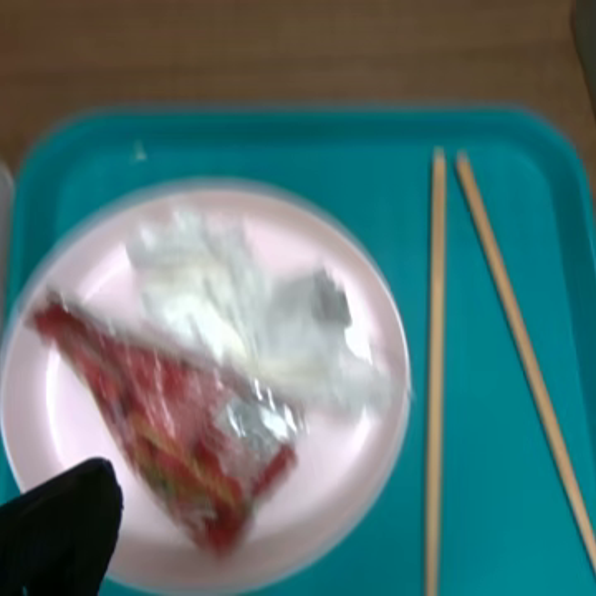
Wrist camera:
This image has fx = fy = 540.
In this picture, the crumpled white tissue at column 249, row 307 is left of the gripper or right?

Left.

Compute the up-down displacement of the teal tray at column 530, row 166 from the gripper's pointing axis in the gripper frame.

0.3 cm up.

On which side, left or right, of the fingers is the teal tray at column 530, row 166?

Right.

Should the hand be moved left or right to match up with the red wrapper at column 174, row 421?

Left.

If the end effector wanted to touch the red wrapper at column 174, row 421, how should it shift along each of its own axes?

8.8 cm left / 8.8 cm down / 12.7 cm forward.

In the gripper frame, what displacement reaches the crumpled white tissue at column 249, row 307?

6.0 cm left / 5.3 cm down / 17.6 cm forward.

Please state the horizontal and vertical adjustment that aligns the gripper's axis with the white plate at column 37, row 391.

15.3 cm left / 7.7 cm down.

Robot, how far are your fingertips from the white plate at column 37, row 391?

21.8 cm.

